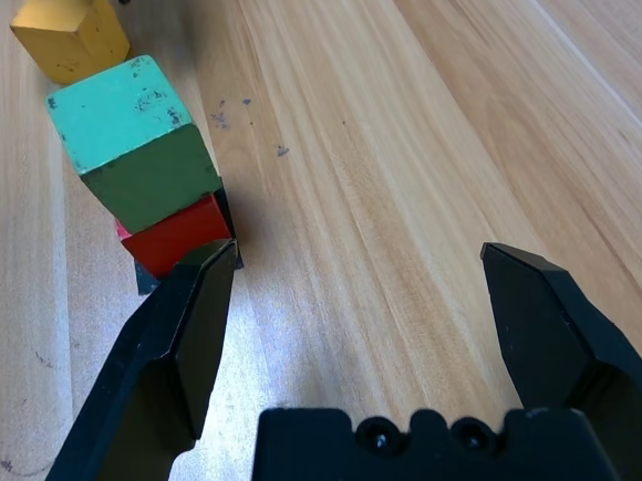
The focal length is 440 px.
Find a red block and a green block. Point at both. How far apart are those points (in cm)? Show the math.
Red block: at (159, 246), depth ≈ 18.0 cm
Green block: at (131, 136), depth ≈ 14.2 cm
Difference across the image ≈ 3.7 cm
Depth difference = 18.0 - 14.2 = 3.8 cm
Straight-line distance = √(difference across the image² + depth difference²) = √(3.7² + 3.8²) = 5.3 cm
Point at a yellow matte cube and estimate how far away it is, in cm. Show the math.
Location: (66, 25)
Opposite edges: (27, 48), (112, 8)
Span in the image = √((112 - 27)² + (48 - 8)²) = 94 px
True span ≈ 5.3 cm
Distance from the camera = focal length × true span / span in the image = 440 × 5.3 / 94 = 24.8 cm
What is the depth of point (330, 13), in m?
0.298
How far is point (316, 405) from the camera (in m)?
0.177
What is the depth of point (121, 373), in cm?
7.9
